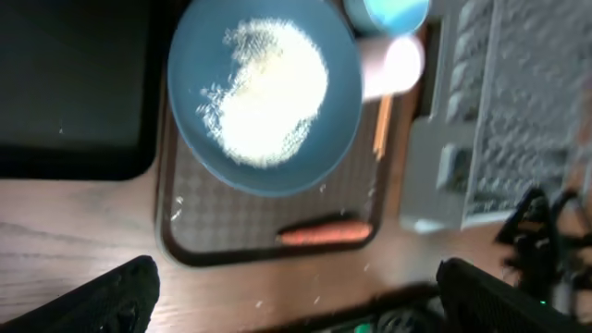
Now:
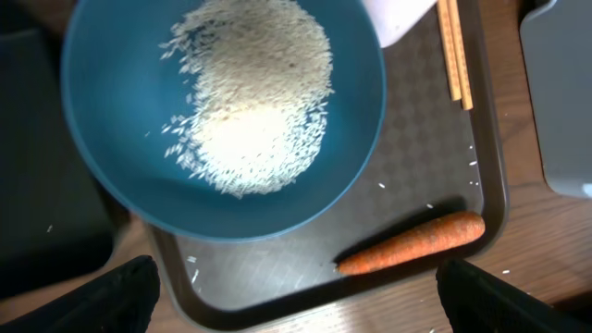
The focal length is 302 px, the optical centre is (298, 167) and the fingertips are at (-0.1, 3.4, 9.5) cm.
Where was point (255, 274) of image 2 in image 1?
[221, 227]
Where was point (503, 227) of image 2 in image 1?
[377, 234]
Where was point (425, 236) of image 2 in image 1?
[340, 227]
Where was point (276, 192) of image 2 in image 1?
[262, 170]
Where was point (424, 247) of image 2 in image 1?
[337, 234]
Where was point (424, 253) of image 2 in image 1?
[335, 239]
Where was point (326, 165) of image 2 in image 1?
[299, 163]
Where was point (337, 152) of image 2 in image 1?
[309, 157]
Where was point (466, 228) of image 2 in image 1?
[361, 229]
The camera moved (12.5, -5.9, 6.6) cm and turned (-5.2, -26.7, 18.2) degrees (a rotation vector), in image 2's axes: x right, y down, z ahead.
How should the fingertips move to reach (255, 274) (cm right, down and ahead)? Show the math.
Match in image 1: (221, 227)
Lens distortion: small
Without the rotation = (221, 227) rotated by (5.2, 26.7, -18.2) degrees = (380, 197)
Disparity in x = 380 - 255 = 125 px
Pixels from centre = 380 - 298 = 82 px
Depth = (focal length · move right - pixels from centre · move ahead) / disparity = (302 · 12.5 - 82 · 6.6) / 125 = (3775 - 541.2) / 125 = 3233.8 / 125 = 25.9 cm
Right of the camera = (x - centre x) · depth / focal length = (255 - 298) · 25.9 / 302 = -3.7 cm
Down from the camera = (y - centre y) · depth / focal length = (274 - 167) · 25.9 / 302 = 9.2 cm
From the fingertips = (right, down, depth) - fingertips = (-3.7, 9.2, 25.9) - (-0.1, 3.4, 9.5) = (-3.6, 5.8, 16.4) cm
Between the fingers? no
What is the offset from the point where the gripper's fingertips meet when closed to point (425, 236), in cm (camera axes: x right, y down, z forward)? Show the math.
Match in image 1: (340, 227)
Lens distortion: small
Without the rotation = (340, 227) rotated by (5.2, 26.7, -18.2) degrees = (519, 164)
Disparity in x = 519 - 425 = 94 px
Pixels from centre = 519 - 298 = 221 px
Depth = (focal length · move right - pixels from centre · move ahead) / disparity = (302 · 12.5 - 221 · 6.6) / 94 = (3775 - 1458.6) / 94 = 2316.4 / 94 = 24.6 cm
Right of the camera = (x - centre x) · depth / focal length = (425 - 298) · 24.6 / 302 = 10.3 cm
Down from the camera = (y - centre y) · depth / focal length = (236 - 167) · 24.6 / 302 = 5.6 cm
From the fingertips = (right, down, depth) - fingertips = (10.3, 5.6, 24.6) - (-0.1, 3.4, 9.5) = (10.4, 2.2, 15.1) cm
Between the fingers? no
